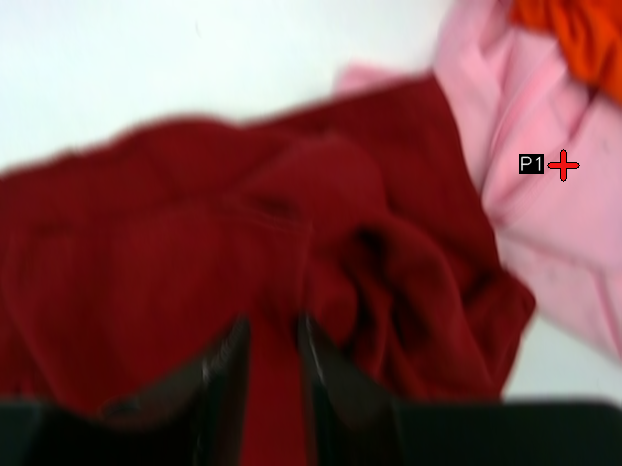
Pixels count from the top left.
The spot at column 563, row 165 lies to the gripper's right.
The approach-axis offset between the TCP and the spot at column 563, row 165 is 0.112 m.
